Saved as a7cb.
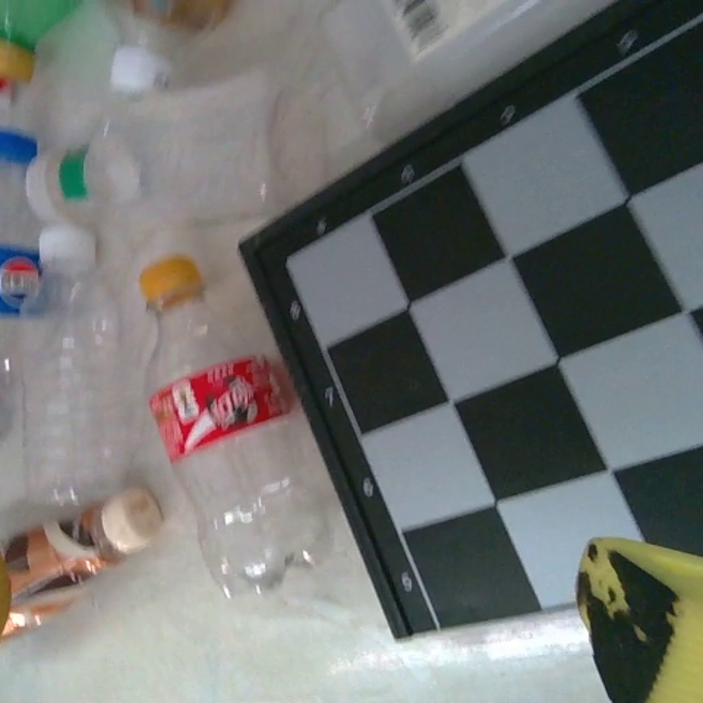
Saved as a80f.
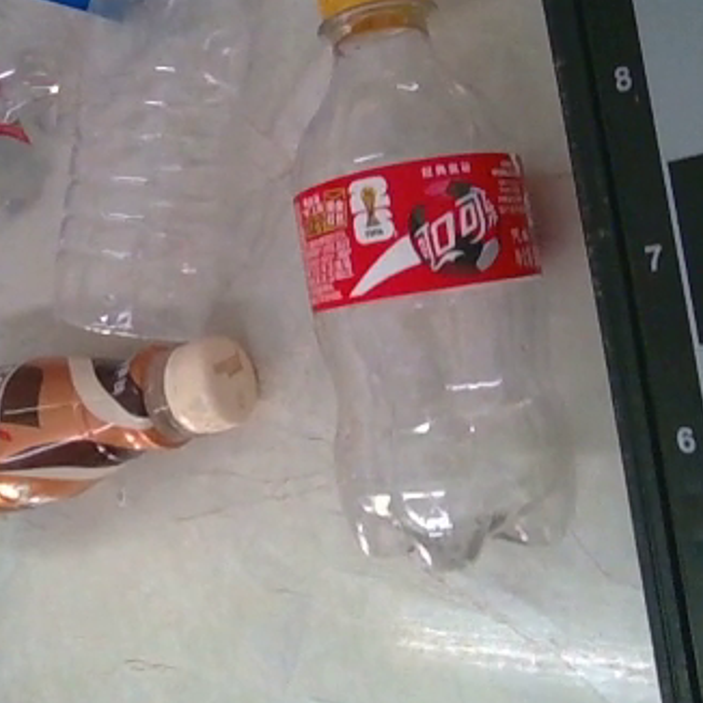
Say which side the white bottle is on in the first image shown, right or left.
left
